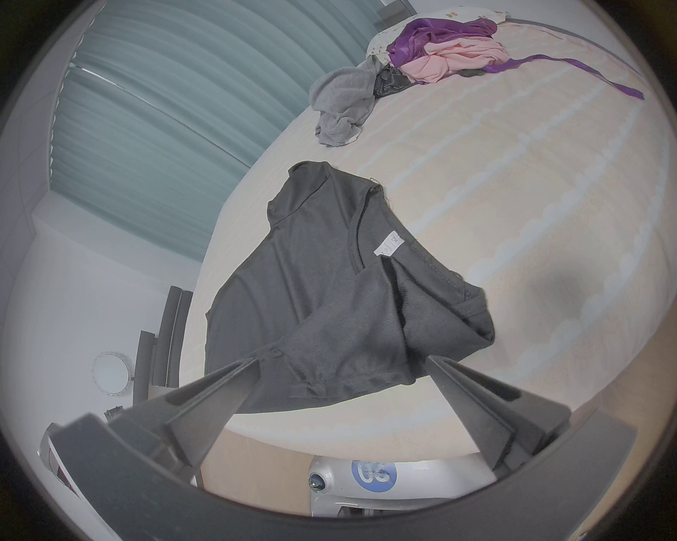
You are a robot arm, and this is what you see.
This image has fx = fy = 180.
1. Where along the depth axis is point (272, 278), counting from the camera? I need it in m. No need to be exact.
0.31 meters from the camera.
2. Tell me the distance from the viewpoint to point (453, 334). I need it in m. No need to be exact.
Close to 0.11 meters.
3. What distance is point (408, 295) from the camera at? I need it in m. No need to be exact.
That's 0.14 meters.
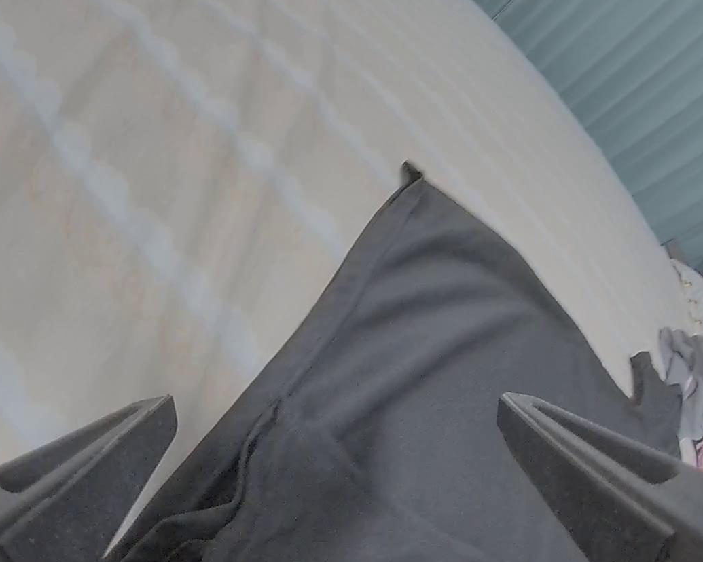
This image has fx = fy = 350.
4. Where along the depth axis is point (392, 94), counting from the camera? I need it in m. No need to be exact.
0.29 meters from the camera.
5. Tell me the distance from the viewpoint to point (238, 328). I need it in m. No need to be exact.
Close to 0.14 meters.
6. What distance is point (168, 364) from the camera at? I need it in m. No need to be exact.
That's 0.12 meters.
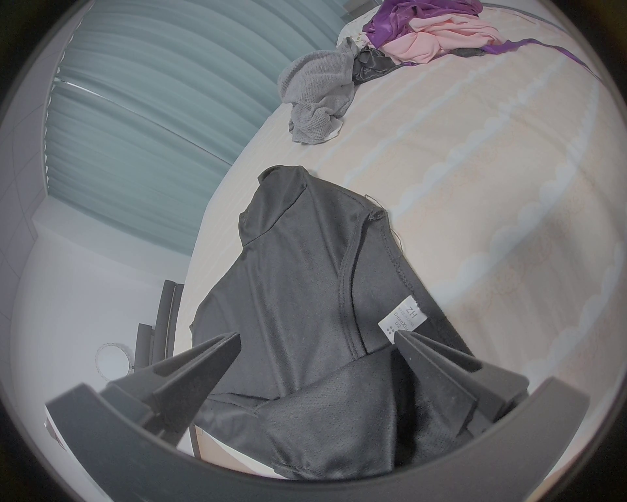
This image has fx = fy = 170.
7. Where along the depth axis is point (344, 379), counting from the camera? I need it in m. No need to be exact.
0.10 meters from the camera.
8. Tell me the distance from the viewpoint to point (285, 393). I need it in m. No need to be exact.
Close to 0.13 meters.
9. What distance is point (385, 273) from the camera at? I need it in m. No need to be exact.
That's 0.12 meters.
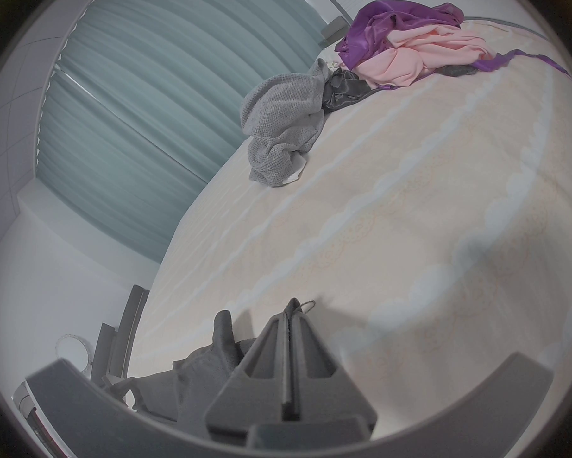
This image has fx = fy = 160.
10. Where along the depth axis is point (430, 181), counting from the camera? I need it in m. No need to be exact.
0.09 meters from the camera.
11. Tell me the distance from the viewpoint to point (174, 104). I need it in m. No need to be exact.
Close to 0.98 meters.
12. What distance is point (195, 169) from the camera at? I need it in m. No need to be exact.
That's 1.36 meters.
